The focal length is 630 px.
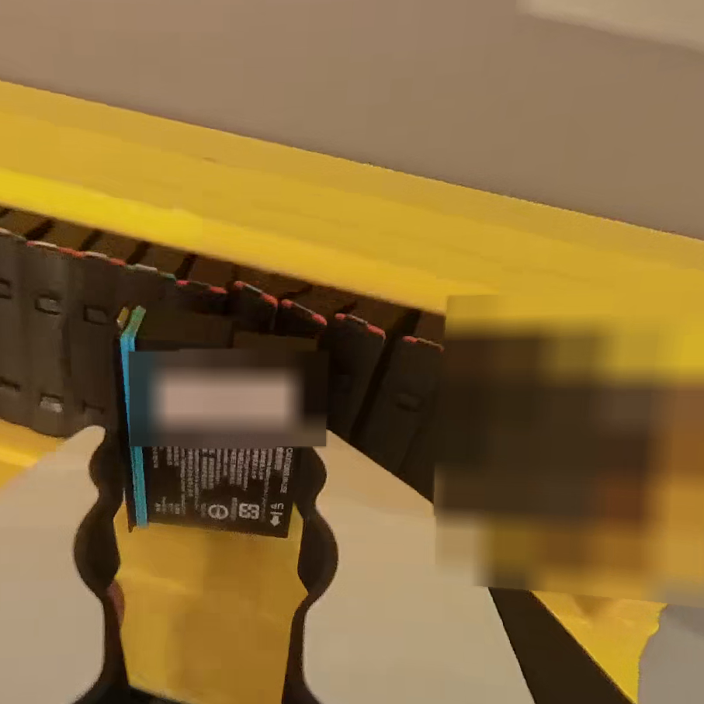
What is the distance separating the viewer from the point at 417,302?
0.080 m

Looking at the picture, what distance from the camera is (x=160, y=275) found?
145mm

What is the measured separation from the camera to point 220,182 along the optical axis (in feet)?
0.348

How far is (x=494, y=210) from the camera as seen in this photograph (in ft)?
0.500

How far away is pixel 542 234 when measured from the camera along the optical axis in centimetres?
14.0

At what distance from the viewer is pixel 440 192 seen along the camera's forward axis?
160 mm

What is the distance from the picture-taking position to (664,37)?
0.163 m

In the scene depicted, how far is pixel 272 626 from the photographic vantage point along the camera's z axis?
141 mm
